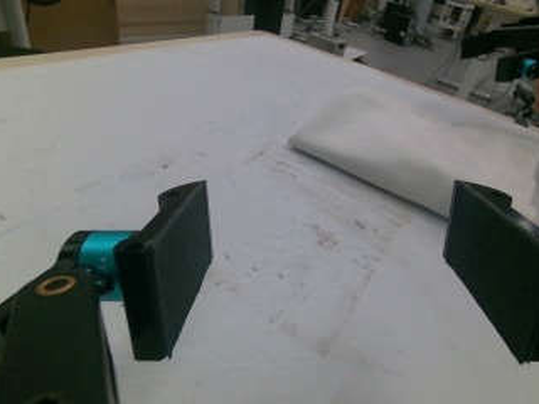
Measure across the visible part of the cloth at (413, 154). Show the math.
Actual size ≈ 20.7 cm
Edge pixels: (308, 121), (533, 193)
Apparent size = √((533 - 308)² + (193 - 121)²) = 236 px
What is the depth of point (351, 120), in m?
0.32
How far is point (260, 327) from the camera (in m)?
0.16
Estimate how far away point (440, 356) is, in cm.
16.9
